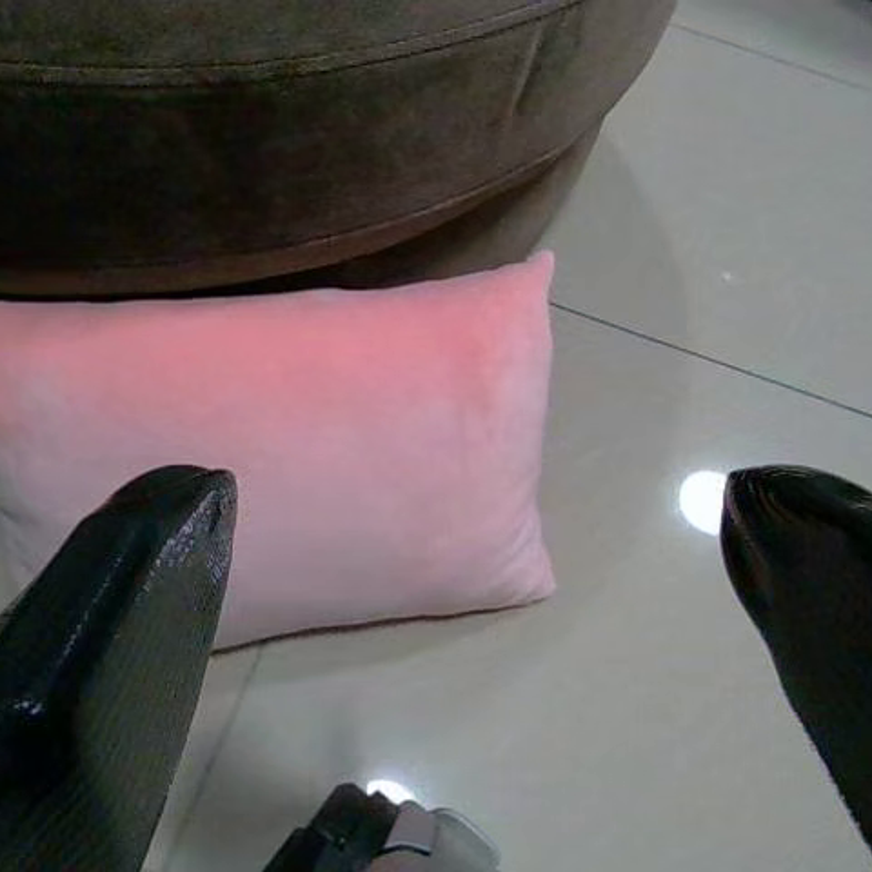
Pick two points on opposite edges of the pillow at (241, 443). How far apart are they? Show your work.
Actual size ≈ 22.8 cm
Edges: (233, 298), (253, 639)
Size in pixels = √((253 − 233)² + (639 − 298)²) = 342 px
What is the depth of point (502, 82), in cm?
41.5
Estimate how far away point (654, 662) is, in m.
0.572
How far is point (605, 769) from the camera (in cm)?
53.3
